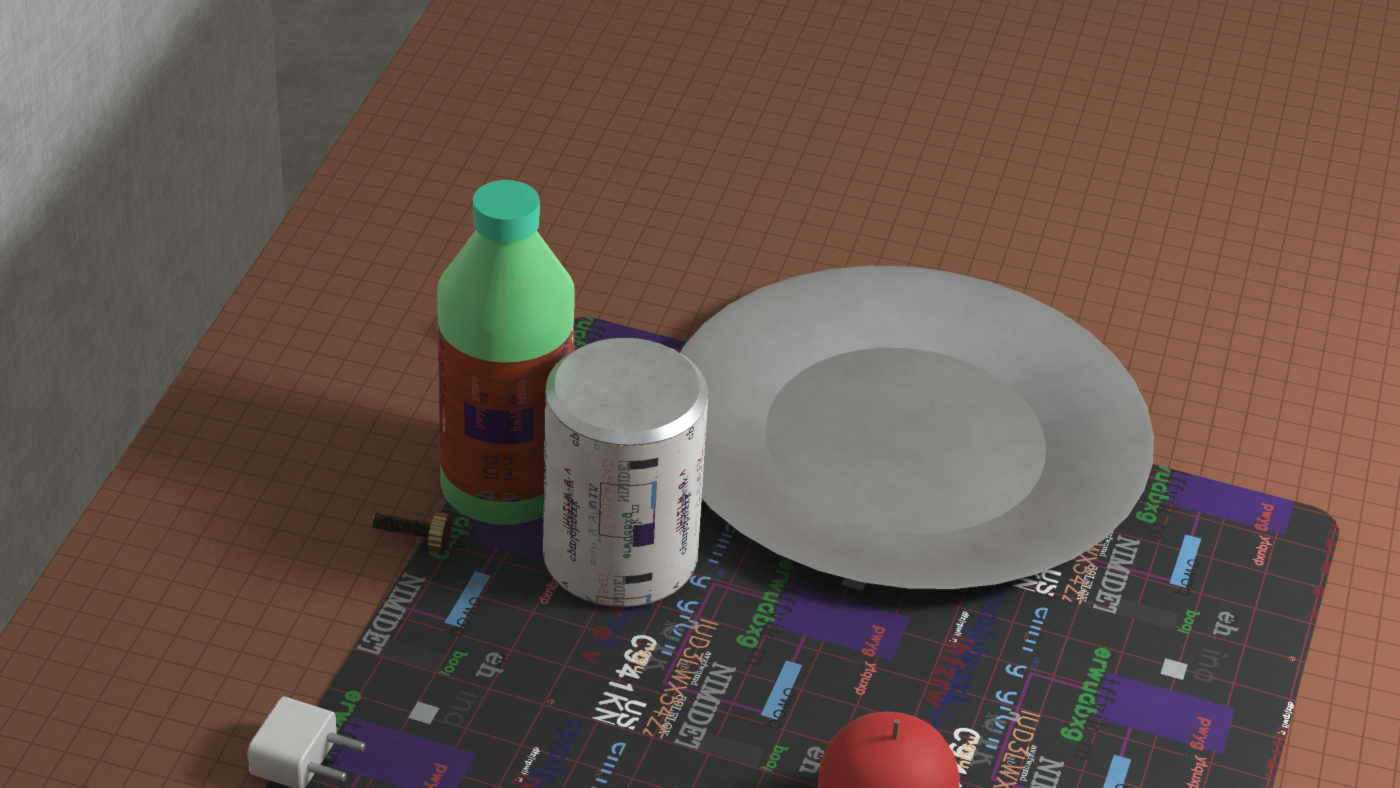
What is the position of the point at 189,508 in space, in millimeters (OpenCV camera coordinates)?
(-248, 56, 1356)

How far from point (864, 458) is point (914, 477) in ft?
0.09

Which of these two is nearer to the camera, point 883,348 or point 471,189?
point 883,348

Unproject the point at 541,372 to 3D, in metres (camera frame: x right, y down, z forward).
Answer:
(-0.074, -0.010, 1.300)

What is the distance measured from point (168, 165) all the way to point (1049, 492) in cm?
83.4

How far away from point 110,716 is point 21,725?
3.9 centimetres

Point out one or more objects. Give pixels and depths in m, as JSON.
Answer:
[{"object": "can", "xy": [623, 471], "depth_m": 1.255}, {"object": "bottle", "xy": [500, 357], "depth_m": 1.287}]

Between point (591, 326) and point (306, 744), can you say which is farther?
point (591, 326)

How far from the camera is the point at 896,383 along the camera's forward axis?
56.88 inches

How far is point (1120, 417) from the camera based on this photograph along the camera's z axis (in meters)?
1.42

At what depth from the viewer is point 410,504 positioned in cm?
136.5

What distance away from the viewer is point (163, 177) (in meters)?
1.97

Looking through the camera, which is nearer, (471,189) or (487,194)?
(487,194)

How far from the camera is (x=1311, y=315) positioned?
151.3 centimetres

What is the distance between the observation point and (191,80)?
6.499 ft

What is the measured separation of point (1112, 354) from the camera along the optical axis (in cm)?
144.9

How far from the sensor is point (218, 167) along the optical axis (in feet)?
6.78

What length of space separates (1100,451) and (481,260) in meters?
0.34
